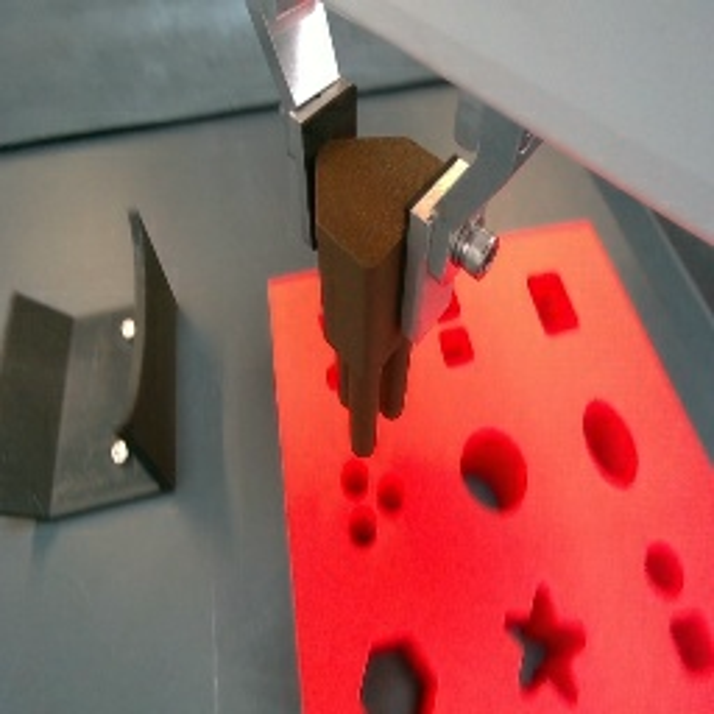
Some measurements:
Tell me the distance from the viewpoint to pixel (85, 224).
37.8 cm
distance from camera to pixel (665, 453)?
23.6 cm
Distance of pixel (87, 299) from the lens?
34.5 cm
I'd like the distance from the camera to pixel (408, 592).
20.8 cm
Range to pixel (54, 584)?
25.9 cm
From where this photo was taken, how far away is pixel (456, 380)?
25.6 cm
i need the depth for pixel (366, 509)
22.6 cm
